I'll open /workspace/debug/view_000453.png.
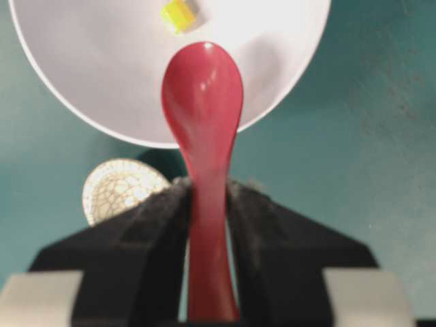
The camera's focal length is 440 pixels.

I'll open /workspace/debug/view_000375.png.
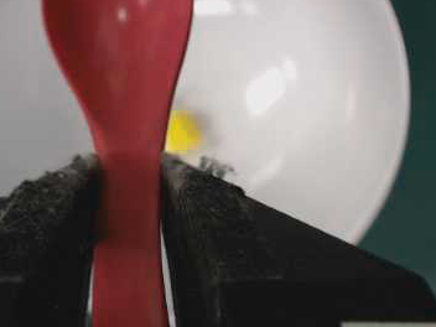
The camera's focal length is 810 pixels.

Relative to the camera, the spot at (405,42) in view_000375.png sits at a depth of 30.8cm.
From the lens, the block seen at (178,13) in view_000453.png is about 24.9cm away.
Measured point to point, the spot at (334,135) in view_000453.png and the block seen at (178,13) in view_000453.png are 11.6cm apart.
